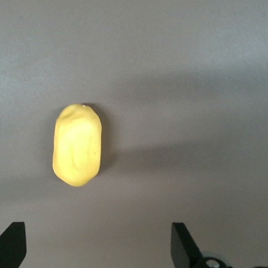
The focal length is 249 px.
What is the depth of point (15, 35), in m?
0.266
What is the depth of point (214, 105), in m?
0.281
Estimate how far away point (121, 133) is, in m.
0.290
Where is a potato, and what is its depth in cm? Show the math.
Position in the image: (77, 145)
Opposite edges: (76, 186), (78, 103)
Size in pixels = sqrt((78 - 76)**2 + (186 - 103)**2) = 83 px
True size ~ 8.8 cm
Distance from the camera = focal length * true size / size in pixels = 249 * 8.8 / 83 = 26.4 cm
